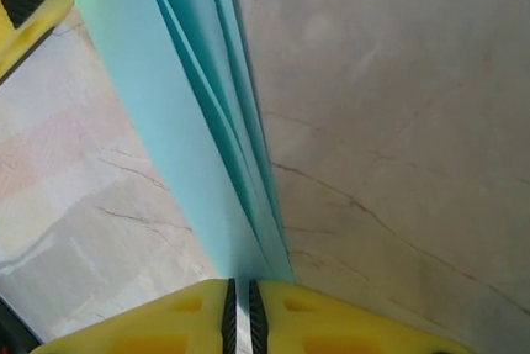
three-part TCP move to the paper at x=179, y=100 - left: 1 centimeter; up: 4 centimeters; forward: 1 centimeter
